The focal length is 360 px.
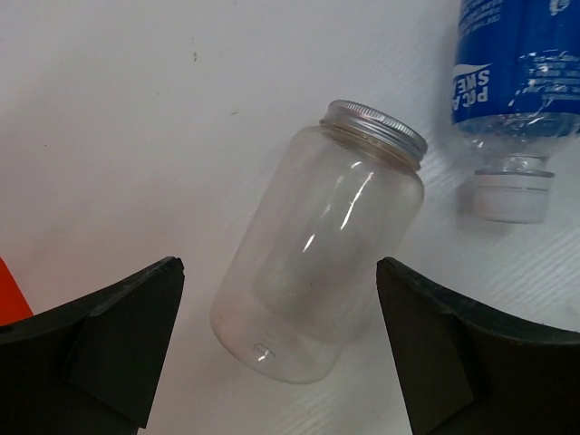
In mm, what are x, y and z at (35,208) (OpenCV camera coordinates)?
(-200, -11, 273)

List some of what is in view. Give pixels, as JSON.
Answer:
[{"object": "plain clear bottle", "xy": [317, 255]}]

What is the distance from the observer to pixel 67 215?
0.871ft

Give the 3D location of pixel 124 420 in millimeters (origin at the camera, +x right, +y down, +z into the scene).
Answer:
(-49, 57, 102)

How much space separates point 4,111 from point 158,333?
0.893 feet

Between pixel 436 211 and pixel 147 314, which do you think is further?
pixel 436 211

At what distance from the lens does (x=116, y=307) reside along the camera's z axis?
9.7cm

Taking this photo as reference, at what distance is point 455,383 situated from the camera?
7.9 cm

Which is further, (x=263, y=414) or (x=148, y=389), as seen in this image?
(x=263, y=414)

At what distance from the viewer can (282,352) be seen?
8.77 inches

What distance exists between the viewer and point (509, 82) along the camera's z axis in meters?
0.143

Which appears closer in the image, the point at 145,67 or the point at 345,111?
the point at 345,111

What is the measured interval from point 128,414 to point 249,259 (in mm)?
131

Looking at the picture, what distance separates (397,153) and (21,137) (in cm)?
28.9

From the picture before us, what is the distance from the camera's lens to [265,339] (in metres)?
0.226

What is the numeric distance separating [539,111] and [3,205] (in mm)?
360

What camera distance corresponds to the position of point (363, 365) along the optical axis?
21.0cm

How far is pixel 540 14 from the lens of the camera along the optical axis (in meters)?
0.139
